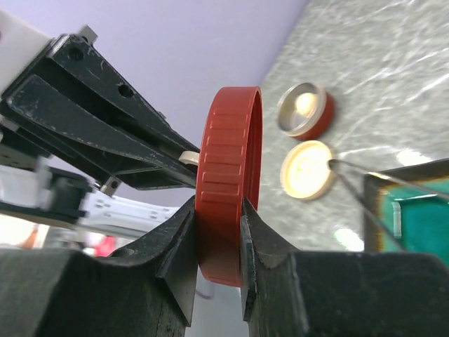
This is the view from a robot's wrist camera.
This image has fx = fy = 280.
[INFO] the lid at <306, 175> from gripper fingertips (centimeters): 42.6
